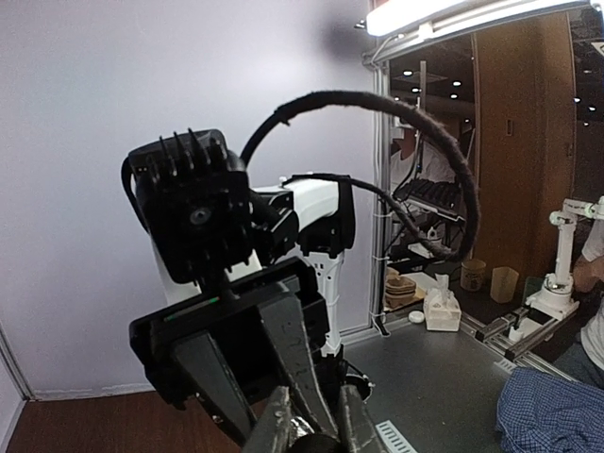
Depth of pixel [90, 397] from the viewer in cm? 57.0
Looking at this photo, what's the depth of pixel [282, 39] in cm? 60.9
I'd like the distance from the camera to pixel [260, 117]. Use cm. 63.8
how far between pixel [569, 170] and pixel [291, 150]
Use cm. 281.5
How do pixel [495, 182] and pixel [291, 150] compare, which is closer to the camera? pixel [291, 150]
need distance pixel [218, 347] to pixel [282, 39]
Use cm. 68.4
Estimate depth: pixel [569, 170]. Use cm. 215.6
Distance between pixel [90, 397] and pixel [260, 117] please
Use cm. 77.3
